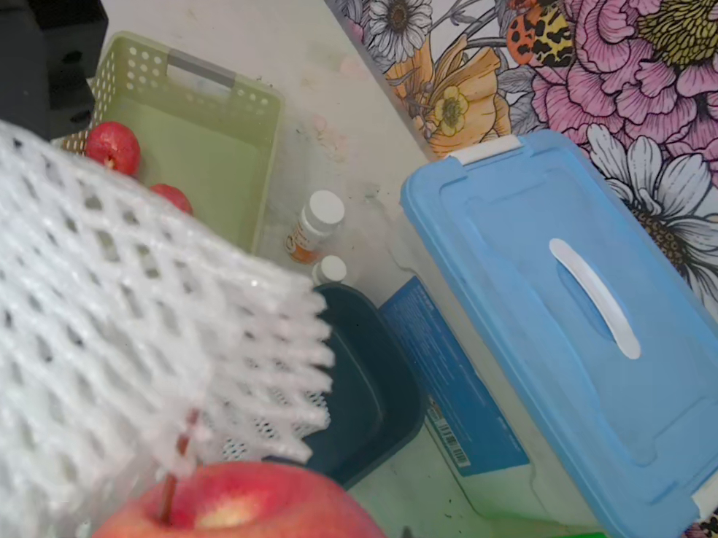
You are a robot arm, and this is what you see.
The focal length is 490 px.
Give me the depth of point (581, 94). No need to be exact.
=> Roughly 66 cm from the viewpoint.
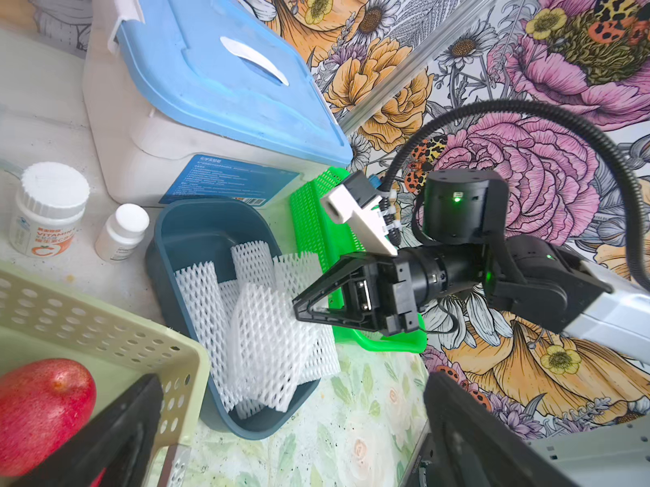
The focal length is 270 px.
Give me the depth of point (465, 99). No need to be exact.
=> Roughly 72 cm from the viewpoint.
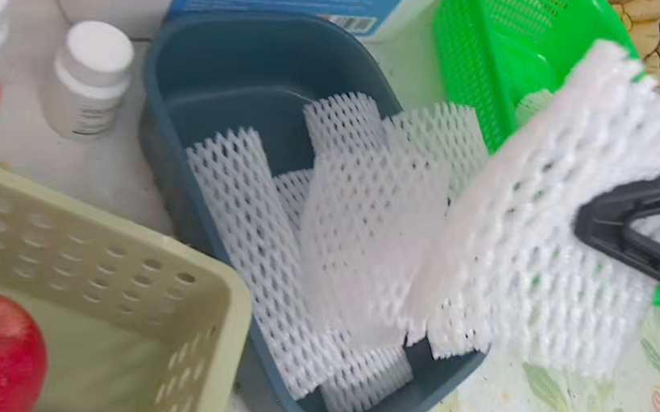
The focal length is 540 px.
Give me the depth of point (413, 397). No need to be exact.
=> Roughly 30 cm from the viewpoint.
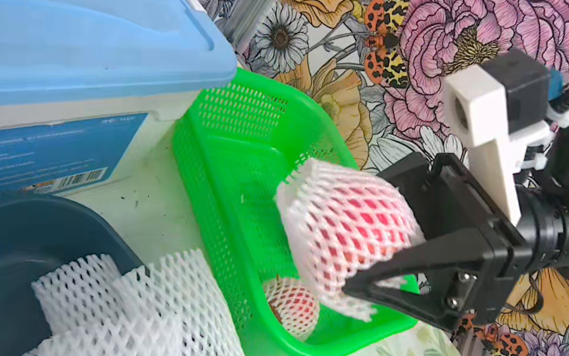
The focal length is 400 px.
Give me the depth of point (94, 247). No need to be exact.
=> Roughly 37 cm from the viewpoint.
